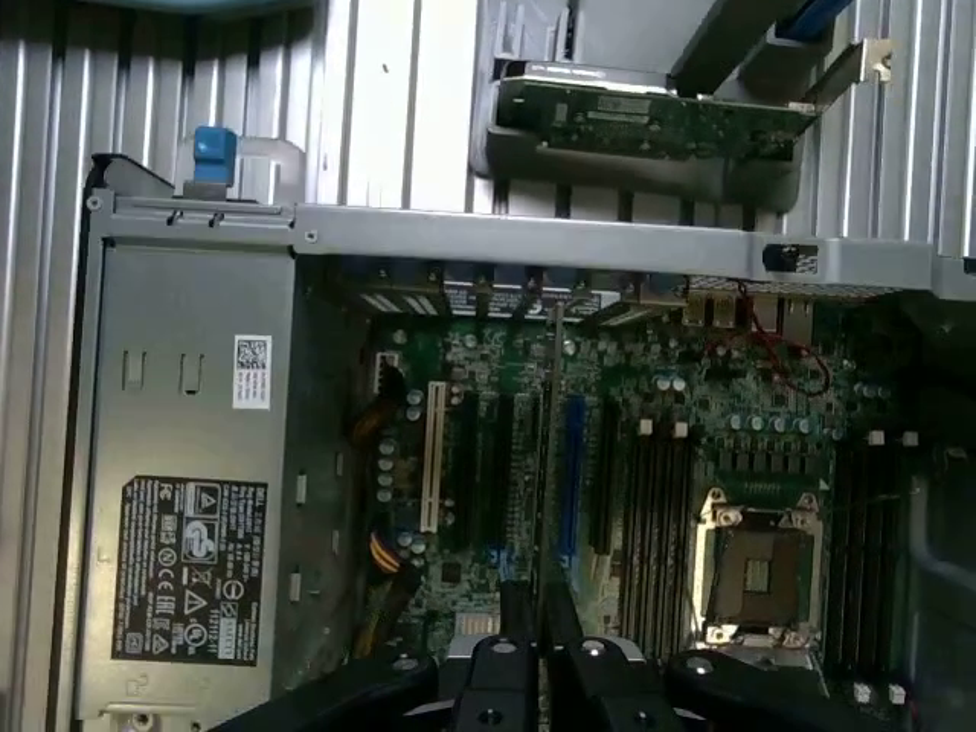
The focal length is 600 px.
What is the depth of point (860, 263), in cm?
20.9
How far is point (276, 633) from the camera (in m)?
0.212
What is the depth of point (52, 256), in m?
0.370
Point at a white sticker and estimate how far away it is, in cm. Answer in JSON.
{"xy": [252, 349], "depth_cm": 20.9}
